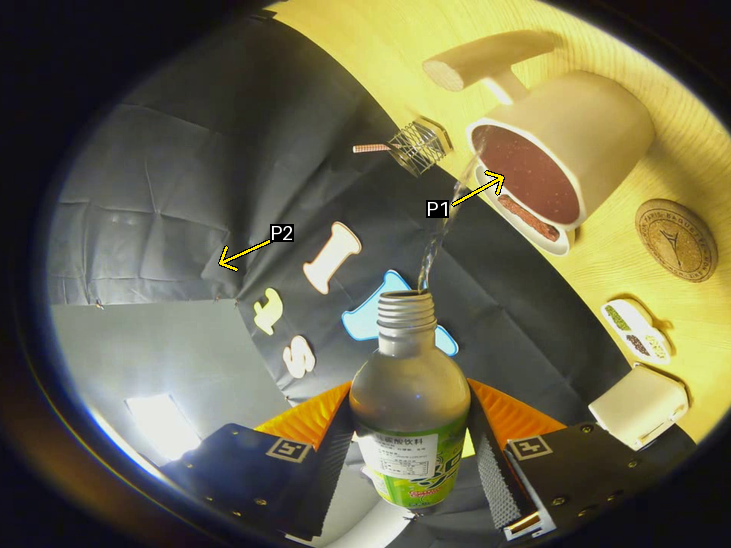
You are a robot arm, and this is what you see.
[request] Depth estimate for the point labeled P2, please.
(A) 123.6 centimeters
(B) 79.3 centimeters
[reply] A
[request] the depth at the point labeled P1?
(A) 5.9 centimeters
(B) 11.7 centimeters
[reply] B
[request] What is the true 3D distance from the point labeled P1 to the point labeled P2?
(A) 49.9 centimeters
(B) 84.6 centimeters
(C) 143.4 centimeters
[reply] C
